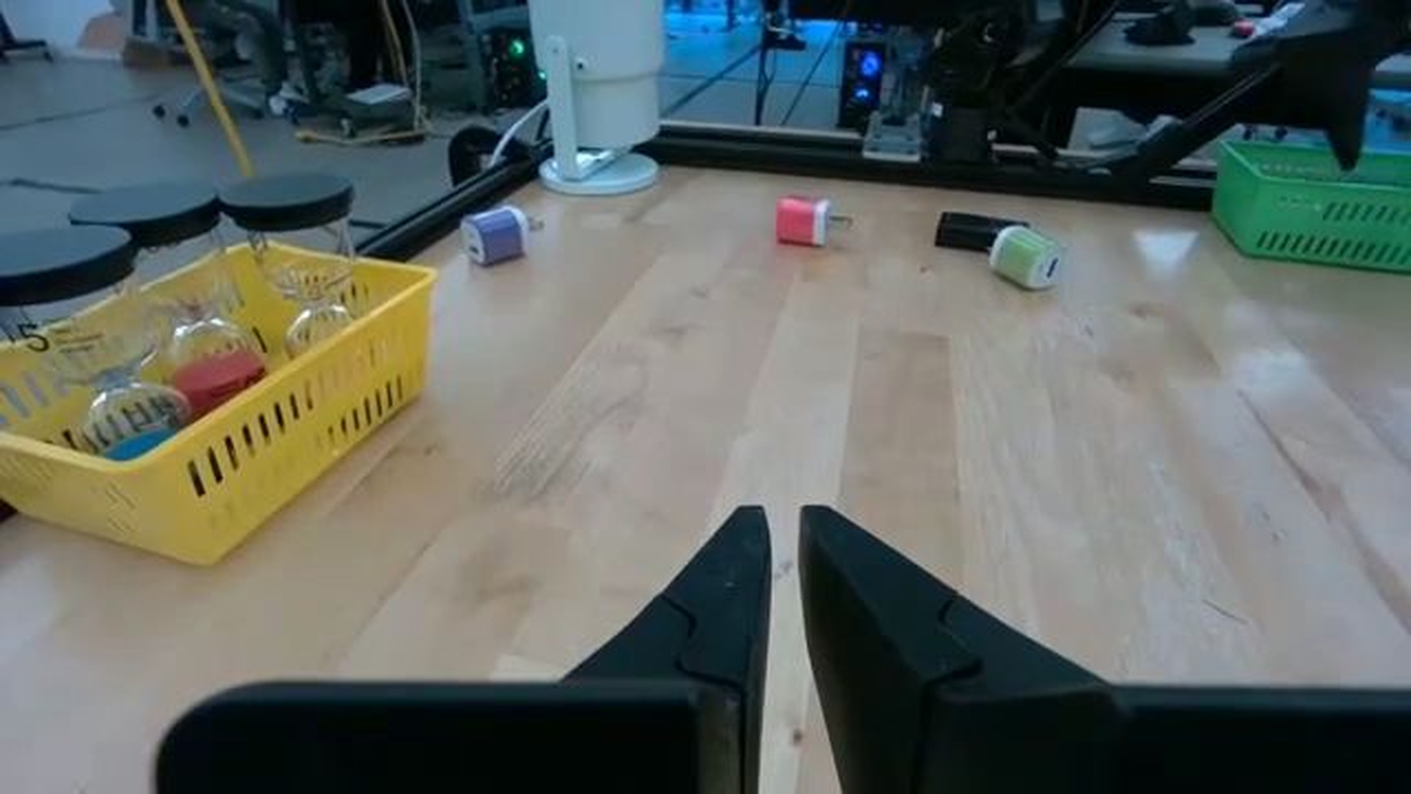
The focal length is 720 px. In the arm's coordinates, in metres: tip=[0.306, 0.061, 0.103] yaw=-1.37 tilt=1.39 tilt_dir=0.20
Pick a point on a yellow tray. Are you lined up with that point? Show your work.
Yellow tray: pixel (179, 503)
Spot straight below the gripper: below the image
Gap right in the image ~ -0.178 m
Gap up in the image ~ 0.091 m
Image right, in the arm's axes = (cos(yaw), sin(yaw)) = (cos(-1.37), sin(-1.37)) = (0.199, -0.980)
Image up, in the arm's axes = (-sin(yaw), cos(yaw)) = (0.980, 0.199)
Move = gap right * image right + gap up * image up = -0.178 * (0.199, -0.980) + 0.091 * (0.980, 0.199) = (0.054, 0.193) m
New position = tip + move = (0.306, 0.061) + (0.054, 0.193) = (0.360, 0.254) m
Length of the move = sqrt(0.054**2 + 0.193**2) = 0.200 m
Lined up (within 0.02 m)? 0.200 >= 0.02, so no
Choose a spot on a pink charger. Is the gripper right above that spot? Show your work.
Pink charger: pixel (805, 219)
Spot straight below the gripper: below the image
Gap right in the image ~ 0.055 m
Gap up in the image ~ 0.406 m
Image right, in the arm's axes = (cos(yaw), sin(yaw)) = (cos(-1.37), sin(-1.37)) = (0.199, -0.980)
Image up, in the arm's axes = (-sin(yaw), cos(yaw)) = (0.980, 0.199)
Move = gap right * image right + gap up * image up = 0.055 * (0.199, -0.980) + 0.406 * (0.980, 0.199) = (0.409, 0.027) m
New position = tip + move = (0.306, 0.061) + (0.409, 0.027) = (0.715, 0.088) m
Length of the move = sqrt(0.409**2 + 0.027**2) = 0.410 m
Lined up (within 0.02 m)? 0.410 >= 0.02, so no
